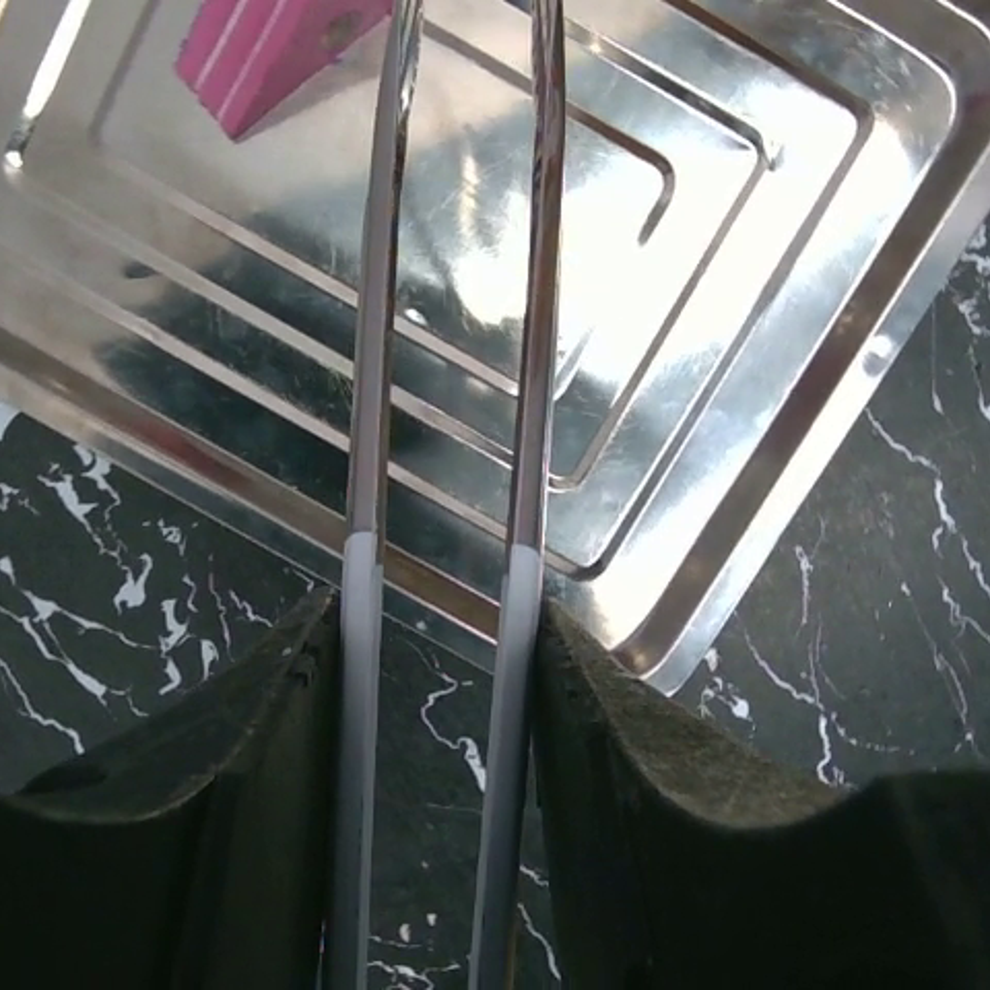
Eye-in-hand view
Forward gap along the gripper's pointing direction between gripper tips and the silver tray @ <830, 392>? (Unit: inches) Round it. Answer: approximately 5 in
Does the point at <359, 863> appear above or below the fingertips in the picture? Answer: below
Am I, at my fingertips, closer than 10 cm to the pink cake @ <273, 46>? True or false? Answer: false
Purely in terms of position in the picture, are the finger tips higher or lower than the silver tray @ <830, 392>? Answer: lower
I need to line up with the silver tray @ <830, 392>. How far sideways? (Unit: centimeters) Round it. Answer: right 12 cm
